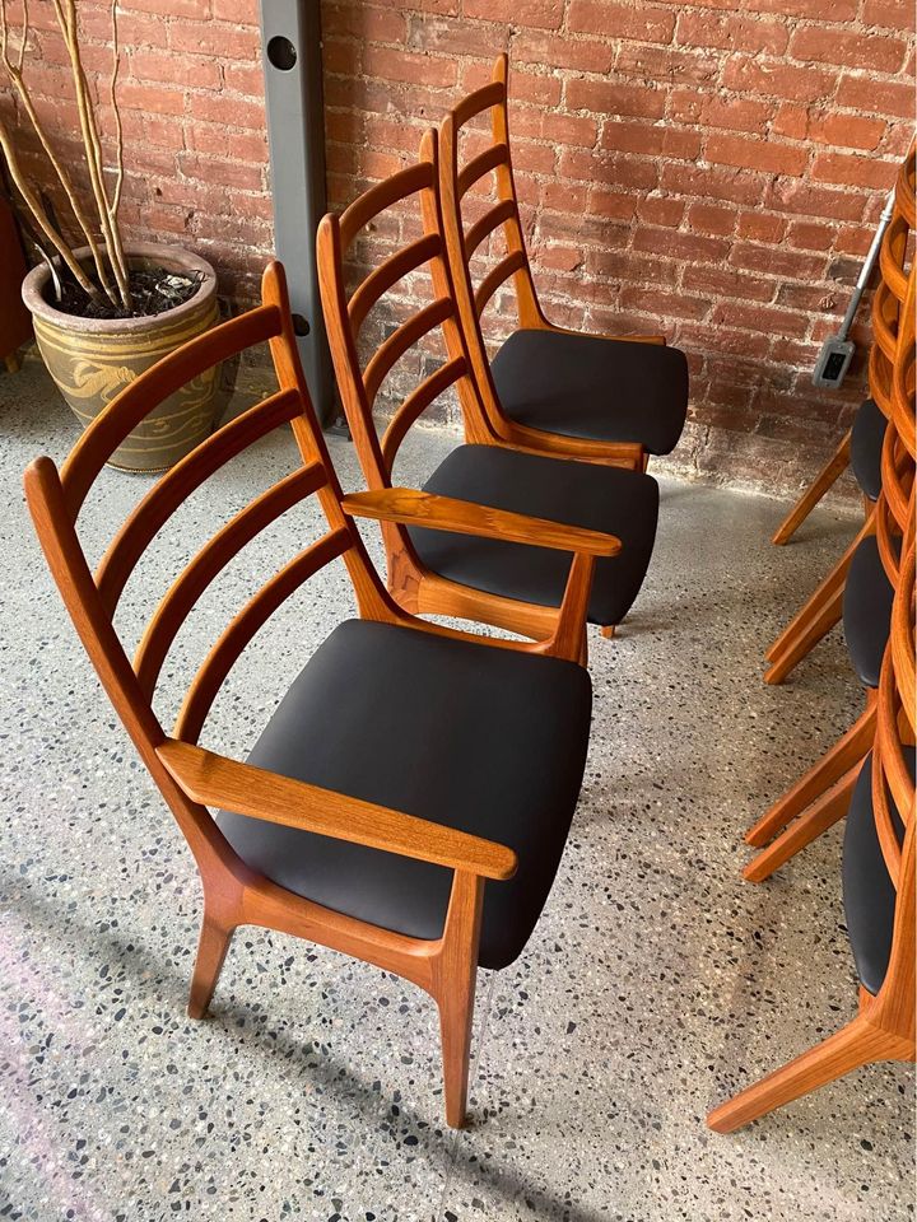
Could you estimate how far the wooden armrest at (327,812) is from the camera (cm)? No need to be exact. -> Roughly 109 cm
How much is the width of the black leather seat cushion at (427,770) (cm)? No need to be exact. -> Roughly 40 cm
At what distance from the camera does the black leather seat cushion at (427,770) appear (cm)? No need to be exact. -> Roughly 131 cm
